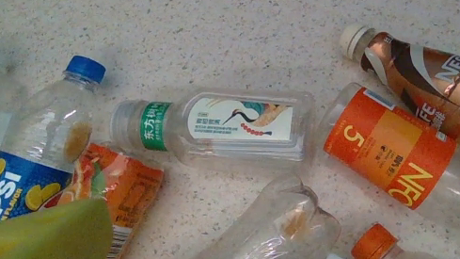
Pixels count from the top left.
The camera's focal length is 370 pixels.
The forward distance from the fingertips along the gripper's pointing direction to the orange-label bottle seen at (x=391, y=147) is 13.2 cm.
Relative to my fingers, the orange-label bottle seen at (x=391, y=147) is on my right.
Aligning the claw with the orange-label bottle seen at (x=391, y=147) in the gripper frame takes 6.9 cm right and 7.6 cm down.
